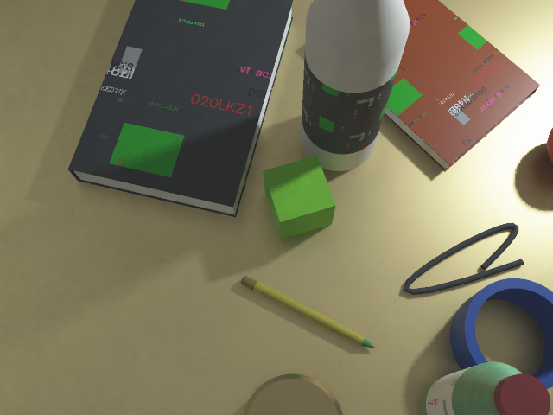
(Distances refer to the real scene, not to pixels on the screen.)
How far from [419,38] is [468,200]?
181mm

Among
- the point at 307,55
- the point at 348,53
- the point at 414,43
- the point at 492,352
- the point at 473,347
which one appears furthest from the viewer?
the point at 414,43

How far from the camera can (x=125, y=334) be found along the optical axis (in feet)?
1.807

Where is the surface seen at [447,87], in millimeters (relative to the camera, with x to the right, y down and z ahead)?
(175, -122, 614)

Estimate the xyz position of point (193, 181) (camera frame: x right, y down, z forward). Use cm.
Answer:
(-7.9, -2.4, 56.9)

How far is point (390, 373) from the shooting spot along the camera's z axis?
534 mm

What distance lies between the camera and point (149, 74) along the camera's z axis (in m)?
0.611

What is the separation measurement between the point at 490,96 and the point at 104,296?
1.408 ft

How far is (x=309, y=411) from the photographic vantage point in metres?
0.491

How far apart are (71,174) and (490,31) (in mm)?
472

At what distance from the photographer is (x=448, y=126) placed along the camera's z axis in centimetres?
59.9

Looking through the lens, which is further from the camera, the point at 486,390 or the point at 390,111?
the point at 390,111

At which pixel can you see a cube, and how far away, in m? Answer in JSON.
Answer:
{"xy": [299, 196], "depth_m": 0.539}

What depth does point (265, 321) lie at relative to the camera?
21.75 inches

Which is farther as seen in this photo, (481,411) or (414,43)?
(414,43)

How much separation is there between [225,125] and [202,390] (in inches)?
9.81

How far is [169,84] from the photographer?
0.607m

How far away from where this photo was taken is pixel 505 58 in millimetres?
625
